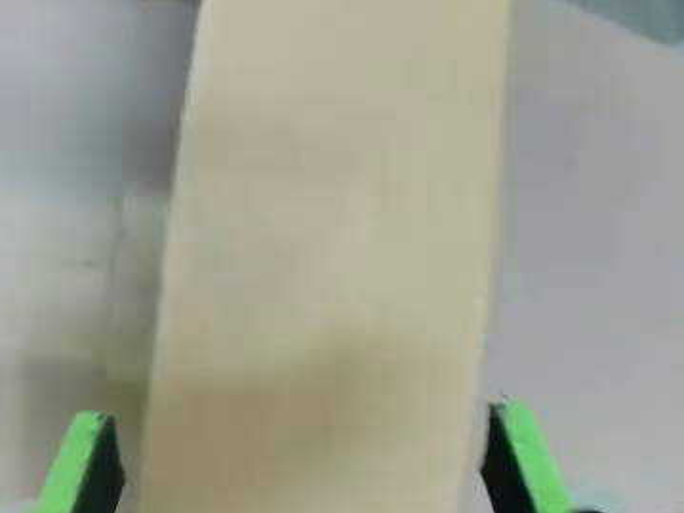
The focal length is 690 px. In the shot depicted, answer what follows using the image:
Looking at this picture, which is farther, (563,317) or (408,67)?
(563,317)

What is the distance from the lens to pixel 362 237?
0.204 m

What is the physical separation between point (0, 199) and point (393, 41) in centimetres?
18.4

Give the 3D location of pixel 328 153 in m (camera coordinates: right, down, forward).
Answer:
(-0.004, -0.029, 0.195)

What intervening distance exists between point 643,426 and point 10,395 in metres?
0.375

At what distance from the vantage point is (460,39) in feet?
0.732

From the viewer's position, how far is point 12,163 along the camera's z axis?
27.6 cm

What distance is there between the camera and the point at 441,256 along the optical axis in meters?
0.225

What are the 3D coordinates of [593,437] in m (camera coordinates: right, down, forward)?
(0.157, 0.112, 0.402)

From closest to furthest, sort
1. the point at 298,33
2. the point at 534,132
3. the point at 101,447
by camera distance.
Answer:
the point at 101,447, the point at 298,33, the point at 534,132

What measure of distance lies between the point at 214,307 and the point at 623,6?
5.261 ft

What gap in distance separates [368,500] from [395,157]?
0.110 m

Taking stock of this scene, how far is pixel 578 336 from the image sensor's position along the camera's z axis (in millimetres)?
392

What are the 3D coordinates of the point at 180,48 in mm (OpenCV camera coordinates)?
(-73, -95, 300)

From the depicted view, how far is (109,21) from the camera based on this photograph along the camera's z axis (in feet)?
0.944

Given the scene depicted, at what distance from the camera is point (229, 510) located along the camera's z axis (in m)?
0.185

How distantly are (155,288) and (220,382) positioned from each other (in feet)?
0.436

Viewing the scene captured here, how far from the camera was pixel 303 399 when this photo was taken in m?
0.197

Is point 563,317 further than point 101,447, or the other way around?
point 563,317

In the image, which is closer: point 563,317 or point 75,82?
point 75,82

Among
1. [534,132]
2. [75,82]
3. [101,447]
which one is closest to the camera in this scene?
[101,447]

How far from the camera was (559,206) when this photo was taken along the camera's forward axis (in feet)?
1.254

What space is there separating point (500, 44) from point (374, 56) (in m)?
0.061
